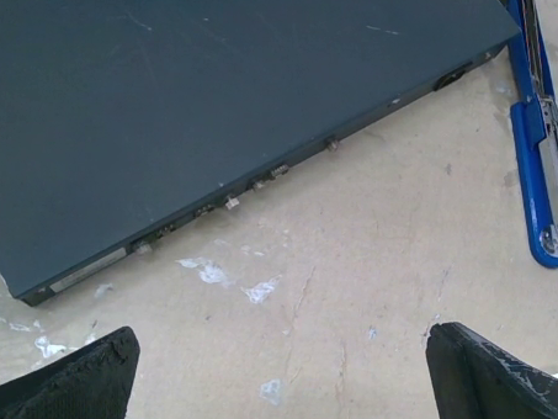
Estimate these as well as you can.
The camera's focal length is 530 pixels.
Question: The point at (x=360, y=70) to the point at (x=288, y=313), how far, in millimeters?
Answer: Best guess: 190 mm.

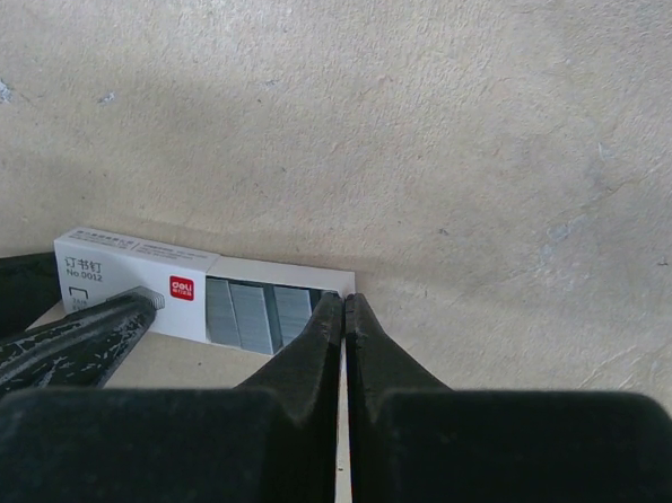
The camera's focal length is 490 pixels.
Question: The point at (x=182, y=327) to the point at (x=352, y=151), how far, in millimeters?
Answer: Best guess: 84 mm.

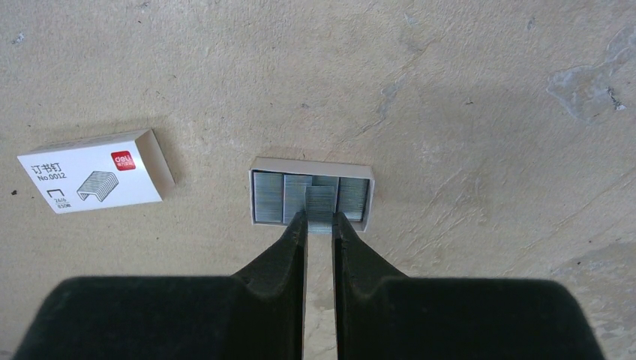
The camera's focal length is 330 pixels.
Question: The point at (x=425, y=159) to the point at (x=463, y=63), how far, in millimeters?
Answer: Best guess: 44 mm.

